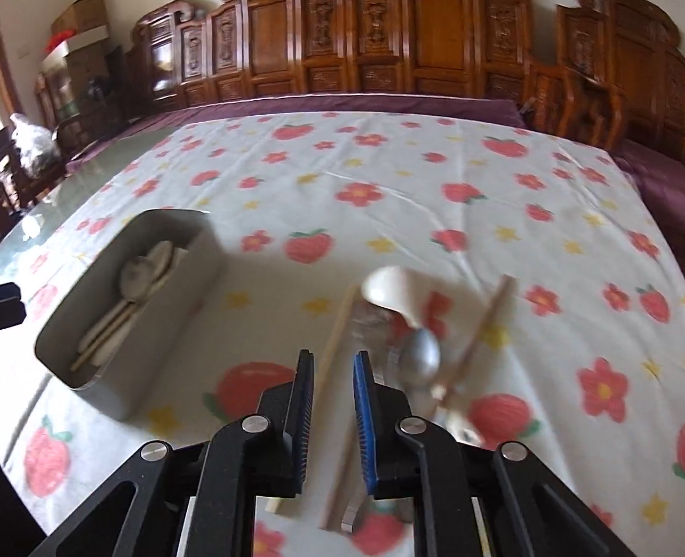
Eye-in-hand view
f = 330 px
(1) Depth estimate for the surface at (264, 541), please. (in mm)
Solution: ~147 millimetres
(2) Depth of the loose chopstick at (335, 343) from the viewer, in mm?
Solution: ~247 millimetres
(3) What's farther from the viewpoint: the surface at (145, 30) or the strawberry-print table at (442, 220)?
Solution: the surface at (145, 30)
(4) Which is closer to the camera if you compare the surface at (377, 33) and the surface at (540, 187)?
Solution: the surface at (540, 187)
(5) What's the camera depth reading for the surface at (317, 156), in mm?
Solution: ~479 millimetres
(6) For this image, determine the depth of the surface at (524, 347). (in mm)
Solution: ~224 millimetres
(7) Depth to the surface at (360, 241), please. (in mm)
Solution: ~327 millimetres
